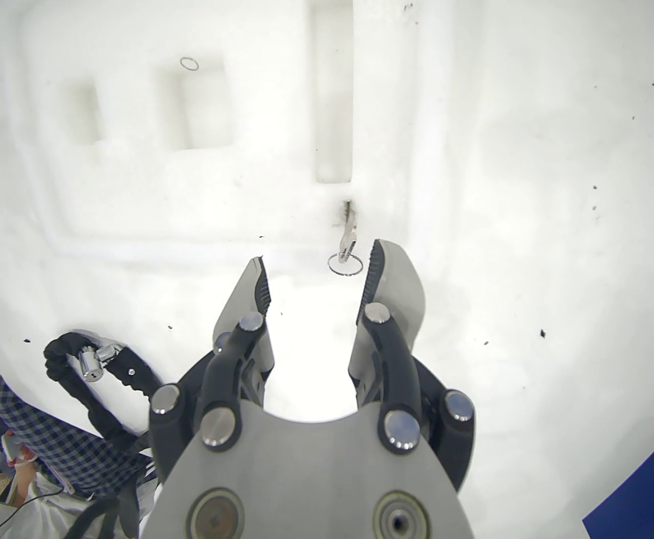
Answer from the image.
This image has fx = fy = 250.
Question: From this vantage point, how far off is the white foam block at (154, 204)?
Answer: ~17.3 cm

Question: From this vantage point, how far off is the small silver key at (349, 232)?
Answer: ~14.5 cm

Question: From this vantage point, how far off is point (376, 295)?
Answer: ~9.4 cm

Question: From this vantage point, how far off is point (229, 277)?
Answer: ~22.7 cm

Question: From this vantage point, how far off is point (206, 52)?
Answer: ~13.2 cm

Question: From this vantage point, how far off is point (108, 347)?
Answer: ~28.1 cm

